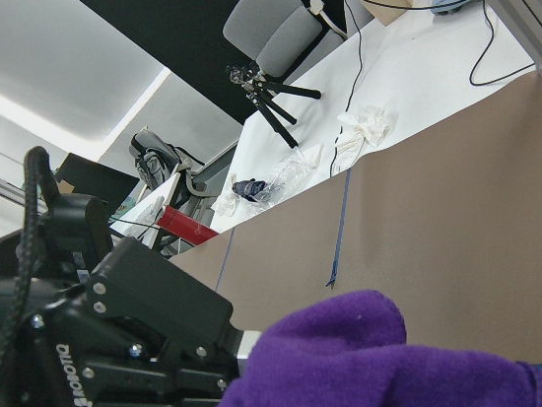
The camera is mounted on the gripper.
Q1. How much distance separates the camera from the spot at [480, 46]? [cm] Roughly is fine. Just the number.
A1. 90

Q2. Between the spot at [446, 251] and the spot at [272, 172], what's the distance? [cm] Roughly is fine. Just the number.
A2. 80

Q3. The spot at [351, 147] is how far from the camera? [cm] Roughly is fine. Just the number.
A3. 109

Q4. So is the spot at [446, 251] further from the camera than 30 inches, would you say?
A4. No

